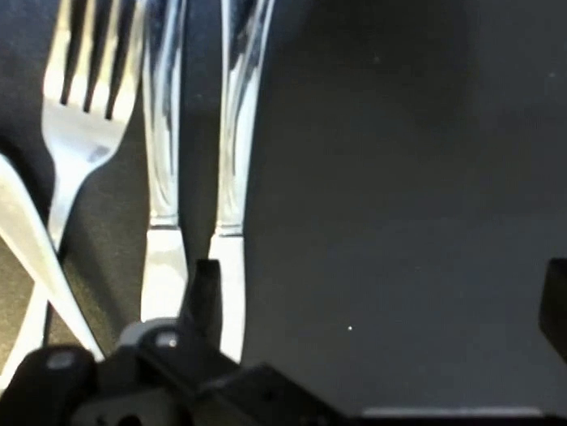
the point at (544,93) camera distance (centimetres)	18.4
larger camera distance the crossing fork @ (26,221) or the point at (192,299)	crossing fork @ (26,221)
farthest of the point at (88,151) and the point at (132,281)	point at (132,281)
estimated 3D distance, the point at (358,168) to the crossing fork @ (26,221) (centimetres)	10.9
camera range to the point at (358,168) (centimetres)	19.4
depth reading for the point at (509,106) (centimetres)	18.6
